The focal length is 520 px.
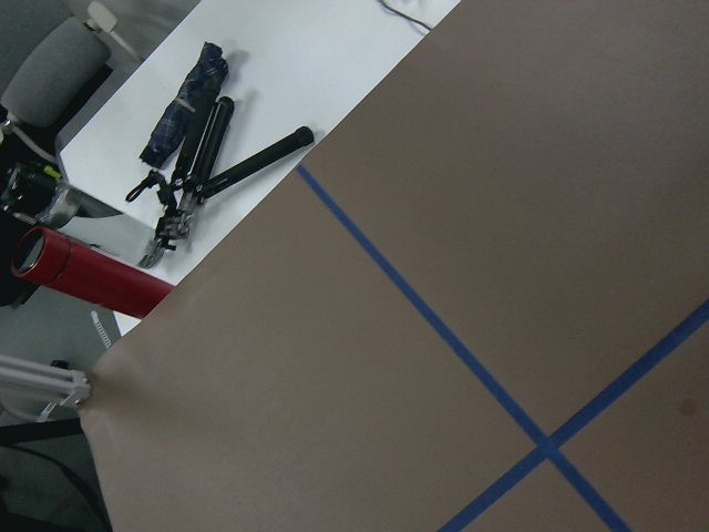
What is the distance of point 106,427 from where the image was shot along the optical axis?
23.43 inches

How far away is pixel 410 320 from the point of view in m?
0.461

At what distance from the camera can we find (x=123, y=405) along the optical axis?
59.5cm

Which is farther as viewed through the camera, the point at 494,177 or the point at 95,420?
the point at 95,420

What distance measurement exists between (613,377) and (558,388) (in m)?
0.038

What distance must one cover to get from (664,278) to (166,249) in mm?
676

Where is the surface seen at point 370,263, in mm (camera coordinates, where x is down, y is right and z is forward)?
(-6, 15, 504)

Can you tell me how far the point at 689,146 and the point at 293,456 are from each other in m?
0.419

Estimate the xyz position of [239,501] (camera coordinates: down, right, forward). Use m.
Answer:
(0.215, -0.107, 0.476)

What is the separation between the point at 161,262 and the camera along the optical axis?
805 mm

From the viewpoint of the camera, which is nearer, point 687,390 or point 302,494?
point 687,390

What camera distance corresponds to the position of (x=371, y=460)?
16.95 inches

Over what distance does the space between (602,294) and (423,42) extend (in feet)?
1.151

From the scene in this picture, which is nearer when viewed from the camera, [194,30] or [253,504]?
[253,504]

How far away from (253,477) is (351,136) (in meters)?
0.368

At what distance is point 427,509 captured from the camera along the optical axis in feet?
1.298

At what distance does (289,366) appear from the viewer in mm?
505

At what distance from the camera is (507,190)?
0.463 meters

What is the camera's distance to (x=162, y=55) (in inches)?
42.06

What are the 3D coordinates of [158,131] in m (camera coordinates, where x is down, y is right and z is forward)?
(-0.236, -0.335, 0.881)

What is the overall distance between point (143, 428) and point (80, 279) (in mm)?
188

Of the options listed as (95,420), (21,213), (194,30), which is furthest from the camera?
(194,30)

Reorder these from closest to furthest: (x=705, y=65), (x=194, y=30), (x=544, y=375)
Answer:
(x=544, y=375) < (x=705, y=65) < (x=194, y=30)
